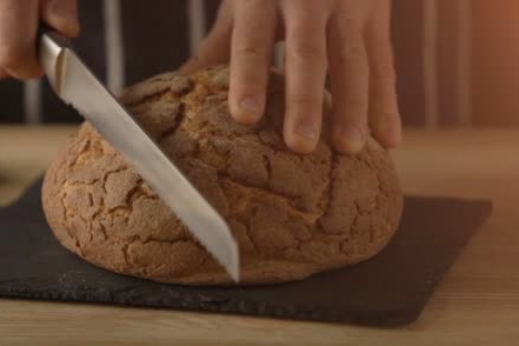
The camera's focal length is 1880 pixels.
the knife @ (137, 148) observed depth: 106 cm
deeper object, the point at (361, 194) vs the point at (506, 152): The point at (506, 152)
estimated 3D distance, the black slate board @ (70, 277) to the round bread loaf @ (233, 179): 11 cm
depth at the round bread loaf @ (233, 179): 108 cm
